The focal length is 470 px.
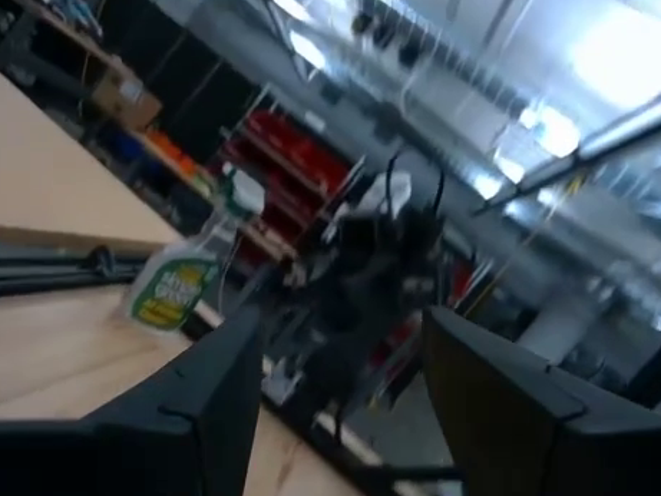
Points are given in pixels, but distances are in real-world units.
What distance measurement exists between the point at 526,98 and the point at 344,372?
351.1cm

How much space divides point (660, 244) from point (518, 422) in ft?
16.08

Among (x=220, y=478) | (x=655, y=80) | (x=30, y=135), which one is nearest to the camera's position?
(x=220, y=478)

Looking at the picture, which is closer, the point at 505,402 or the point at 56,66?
the point at 505,402

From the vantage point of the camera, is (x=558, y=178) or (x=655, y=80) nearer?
(x=655, y=80)

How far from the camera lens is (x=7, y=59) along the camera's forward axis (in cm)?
301.9

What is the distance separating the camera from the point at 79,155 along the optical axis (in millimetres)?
1084

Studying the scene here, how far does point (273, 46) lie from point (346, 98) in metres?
0.95

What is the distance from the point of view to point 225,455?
73mm

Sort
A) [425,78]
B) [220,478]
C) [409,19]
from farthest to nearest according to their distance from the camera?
1. [425,78]
2. [409,19]
3. [220,478]

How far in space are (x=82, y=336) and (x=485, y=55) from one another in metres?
3.81

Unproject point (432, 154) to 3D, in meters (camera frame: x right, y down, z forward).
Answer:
(1.005, -0.935, 4.676)

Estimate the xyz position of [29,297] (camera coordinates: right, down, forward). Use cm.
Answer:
(-37.3, 6.1, 55.3)

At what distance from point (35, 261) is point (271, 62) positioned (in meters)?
4.62

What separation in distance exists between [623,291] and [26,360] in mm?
5054

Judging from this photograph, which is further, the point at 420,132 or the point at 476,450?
the point at 420,132

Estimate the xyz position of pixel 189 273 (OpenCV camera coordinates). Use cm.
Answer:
(-21.1, 3.8, 68.7)

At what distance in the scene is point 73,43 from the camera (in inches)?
126.61

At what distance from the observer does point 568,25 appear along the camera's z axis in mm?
2920

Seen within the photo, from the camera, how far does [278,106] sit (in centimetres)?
476.3

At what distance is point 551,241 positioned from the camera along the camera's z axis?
4595 mm

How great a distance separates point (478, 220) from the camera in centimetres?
467.0

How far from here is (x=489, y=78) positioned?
12.139ft
